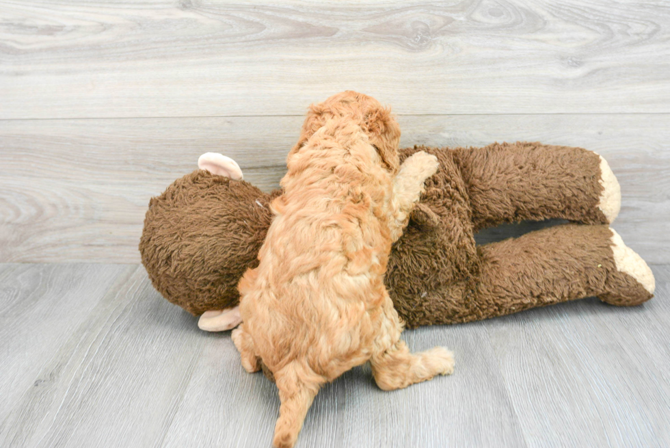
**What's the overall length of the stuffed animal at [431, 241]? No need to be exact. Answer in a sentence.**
Taking its longest dimension, the stuffed animal at [431, 241] measures about 43 centimetres.

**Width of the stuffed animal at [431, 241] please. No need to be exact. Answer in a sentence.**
Width-wise, the stuffed animal at [431, 241] comes in at 16 centimetres.

